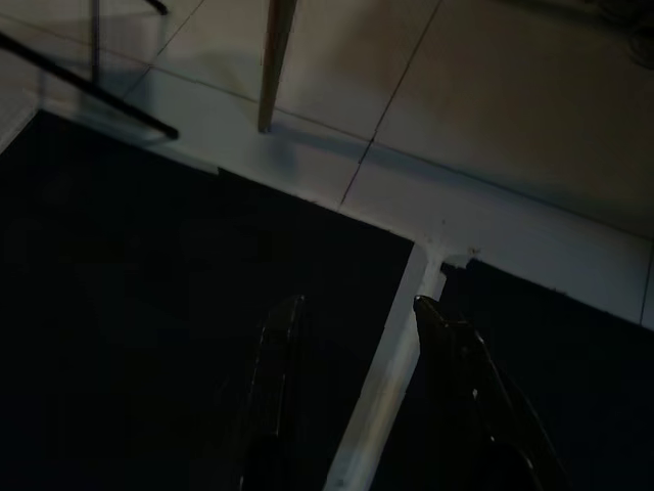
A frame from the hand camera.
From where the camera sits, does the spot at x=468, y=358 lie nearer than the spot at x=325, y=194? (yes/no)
yes
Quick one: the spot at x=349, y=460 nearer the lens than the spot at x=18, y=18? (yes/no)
yes
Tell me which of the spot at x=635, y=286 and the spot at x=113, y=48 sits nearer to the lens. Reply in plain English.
The spot at x=635, y=286 is closer.
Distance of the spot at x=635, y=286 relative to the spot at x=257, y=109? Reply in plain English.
Around 724 mm, point to point.
